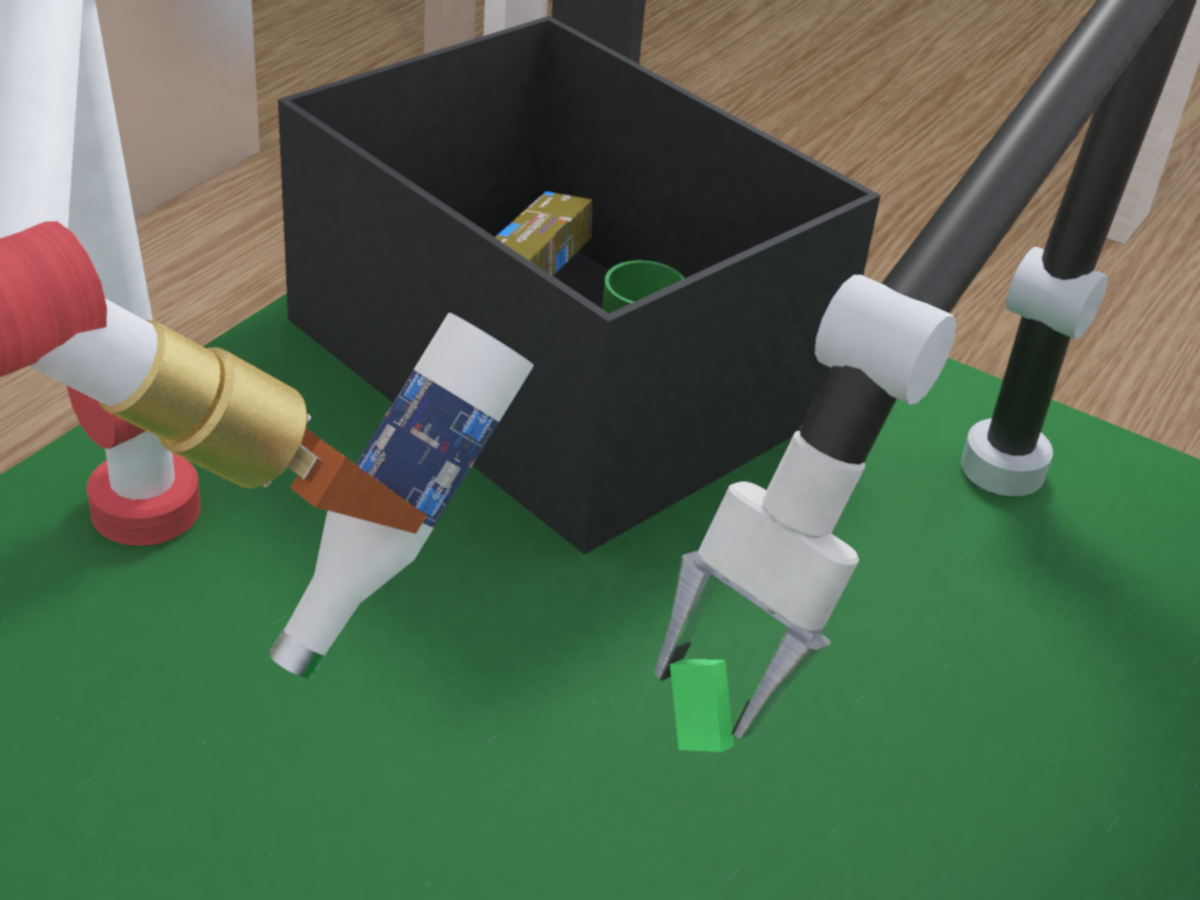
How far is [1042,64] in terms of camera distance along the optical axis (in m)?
3.650

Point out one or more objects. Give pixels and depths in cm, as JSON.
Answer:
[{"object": "block", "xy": [702, 705], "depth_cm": 99.8}]

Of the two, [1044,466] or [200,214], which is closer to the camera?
[1044,466]

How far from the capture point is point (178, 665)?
1.148 m

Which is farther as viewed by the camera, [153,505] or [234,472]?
[153,505]

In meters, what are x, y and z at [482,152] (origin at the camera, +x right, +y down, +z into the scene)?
(-0.111, -0.281, 1.542)

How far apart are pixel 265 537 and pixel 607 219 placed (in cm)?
49.4

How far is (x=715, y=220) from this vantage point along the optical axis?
1.450m

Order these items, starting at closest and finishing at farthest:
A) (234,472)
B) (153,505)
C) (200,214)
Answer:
(234,472), (153,505), (200,214)

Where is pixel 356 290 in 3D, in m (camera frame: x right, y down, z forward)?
(-0.205, -0.134, 1.374)

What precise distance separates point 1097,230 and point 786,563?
0.456m

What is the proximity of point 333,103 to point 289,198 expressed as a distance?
8.9cm

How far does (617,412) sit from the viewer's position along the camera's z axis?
3.941 feet

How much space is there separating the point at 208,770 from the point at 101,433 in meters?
0.265

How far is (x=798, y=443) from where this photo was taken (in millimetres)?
932

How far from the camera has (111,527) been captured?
4.026 feet

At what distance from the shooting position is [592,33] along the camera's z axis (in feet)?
9.699

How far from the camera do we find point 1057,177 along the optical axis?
3.240 meters
